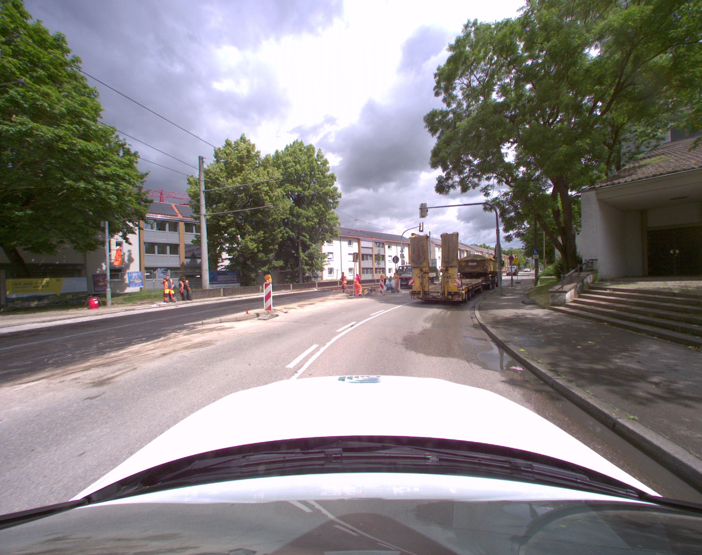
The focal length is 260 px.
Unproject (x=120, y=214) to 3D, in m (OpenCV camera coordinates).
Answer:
(-13.48, -3.47, 15.05)

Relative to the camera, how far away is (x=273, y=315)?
31.9ft

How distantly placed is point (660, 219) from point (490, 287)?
407 inches

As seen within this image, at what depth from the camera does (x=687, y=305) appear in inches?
236

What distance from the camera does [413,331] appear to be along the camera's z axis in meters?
7.19

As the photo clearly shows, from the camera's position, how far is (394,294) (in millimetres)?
19694

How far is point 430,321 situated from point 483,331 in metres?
1.79

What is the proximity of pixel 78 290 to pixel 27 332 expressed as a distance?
13566 mm

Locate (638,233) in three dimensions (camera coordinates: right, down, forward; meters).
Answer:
(15.43, -2.29, 14.35)

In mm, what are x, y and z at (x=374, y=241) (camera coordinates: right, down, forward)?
(3798, -6683, 52347)

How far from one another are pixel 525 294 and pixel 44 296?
29.3m

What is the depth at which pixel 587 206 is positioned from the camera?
1181 centimetres

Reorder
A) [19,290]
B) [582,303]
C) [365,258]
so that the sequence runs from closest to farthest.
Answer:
[582,303]
[19,290]
[365,258]

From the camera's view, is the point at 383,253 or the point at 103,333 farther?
the point at 383,253

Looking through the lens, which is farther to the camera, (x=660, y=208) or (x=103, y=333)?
(x=660, y=208)

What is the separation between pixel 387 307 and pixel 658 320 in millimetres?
8169

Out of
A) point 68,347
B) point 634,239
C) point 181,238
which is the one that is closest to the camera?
point 68,347

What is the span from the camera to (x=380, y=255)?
45.7 meters

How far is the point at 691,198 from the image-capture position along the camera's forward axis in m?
12.1

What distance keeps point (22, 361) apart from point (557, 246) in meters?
23.4

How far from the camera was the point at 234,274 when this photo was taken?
2546 cm

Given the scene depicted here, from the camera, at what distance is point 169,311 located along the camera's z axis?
11.6m

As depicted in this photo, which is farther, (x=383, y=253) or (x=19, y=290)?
(x=383, y=253)
